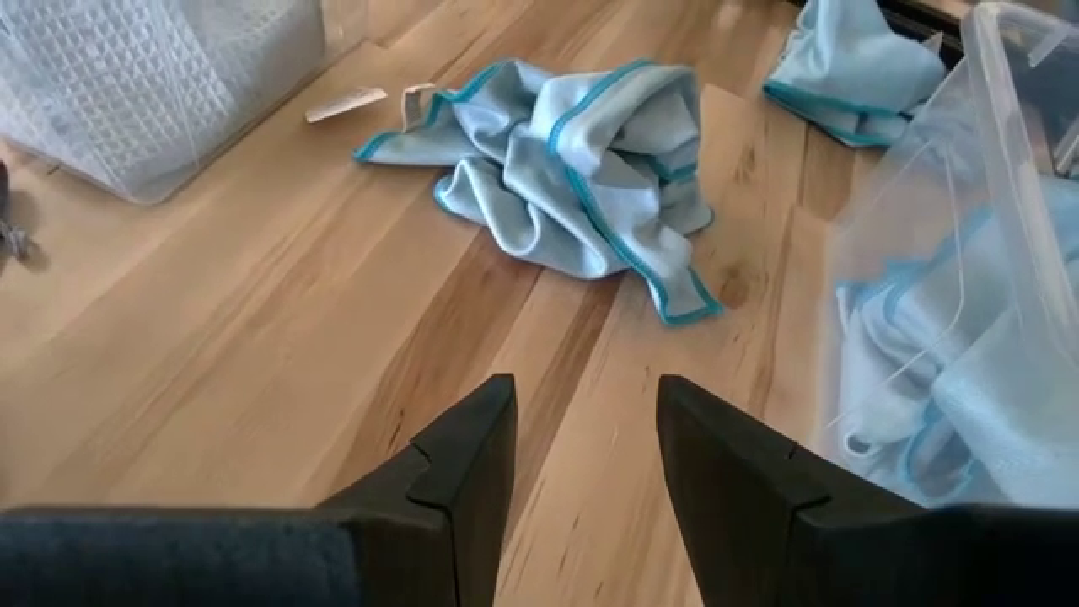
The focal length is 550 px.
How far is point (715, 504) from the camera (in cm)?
7.8
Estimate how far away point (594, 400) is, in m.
0.278
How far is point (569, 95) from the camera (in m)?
0.298
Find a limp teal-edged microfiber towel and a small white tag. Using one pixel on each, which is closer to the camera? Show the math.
Limp teal-edged microfiber towel: at (567, 149), depth ≈ 28.8 cm
Small white tag: at (361, 98), depth ≈ 34.5 cm
Comparison: 28.8 < 34.5
Closer to the camera: limp teal-edged microfiber towel
